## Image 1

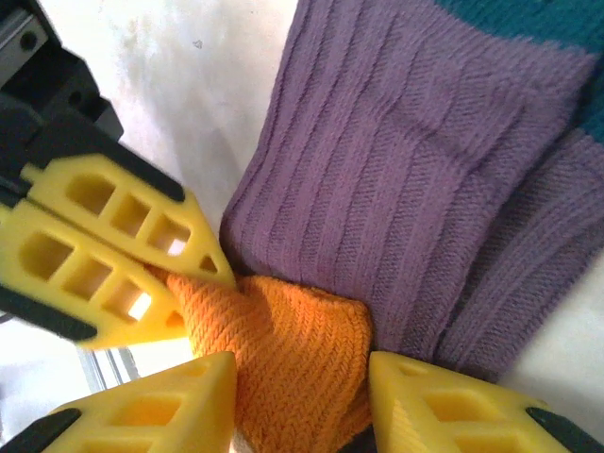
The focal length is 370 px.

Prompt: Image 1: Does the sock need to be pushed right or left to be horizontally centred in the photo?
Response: left

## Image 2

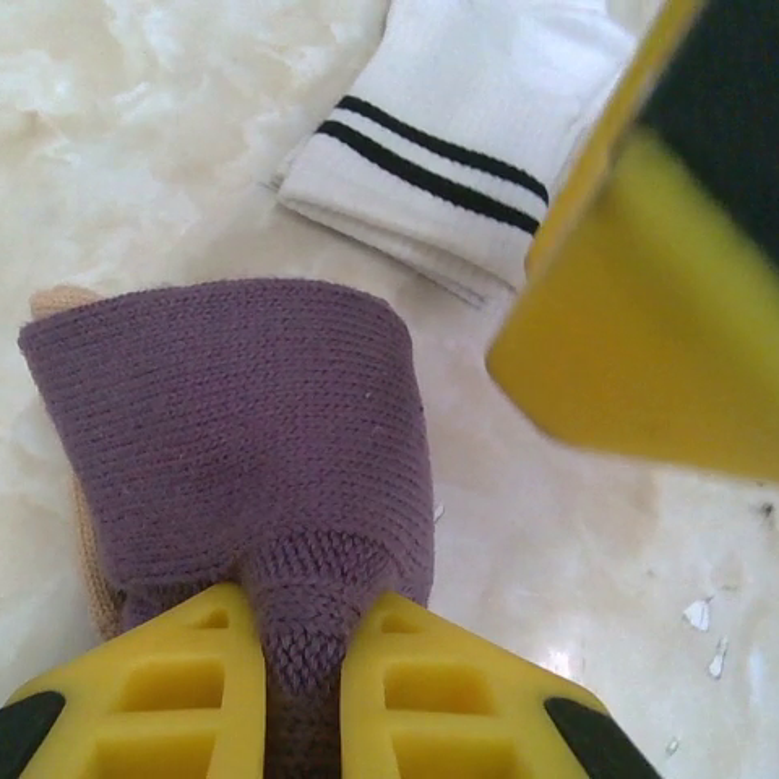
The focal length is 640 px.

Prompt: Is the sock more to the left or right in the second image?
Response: left

